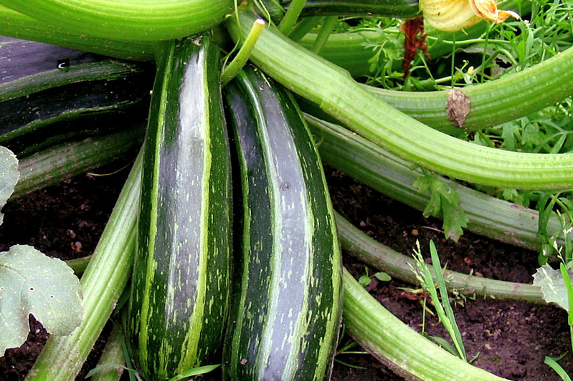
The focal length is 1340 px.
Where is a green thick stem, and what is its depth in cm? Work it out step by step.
Pixel: (410, 269)
Edges: (340, 240), (542, 302)
Apparent size = √((542 - 340)² + (302 - 240)²) = 211 px
Real size ≈ 15.9 cm
Distance = focal length × real size / apparent size = 1340 × 15.9 / 211 = 101.0 cm
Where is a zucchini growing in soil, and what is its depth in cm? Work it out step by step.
Pixel: (183, 218)
Edges: (174, 376), (193, 39)
Apparent size = √((193 - 174)² + (376 - 39)²) = 338 px
Real size ≈ 22.7 cm
Distance = focal length × real size / apparent size = 1340 × 22.7 / 338 = 90.0 cm
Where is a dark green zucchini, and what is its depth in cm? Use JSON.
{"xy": [279, 256], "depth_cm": 90.3}
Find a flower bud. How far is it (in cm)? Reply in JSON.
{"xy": [462, 2], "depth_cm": 94.7}
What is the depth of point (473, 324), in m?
0.99
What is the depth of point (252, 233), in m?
0.93
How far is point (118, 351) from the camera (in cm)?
93.0
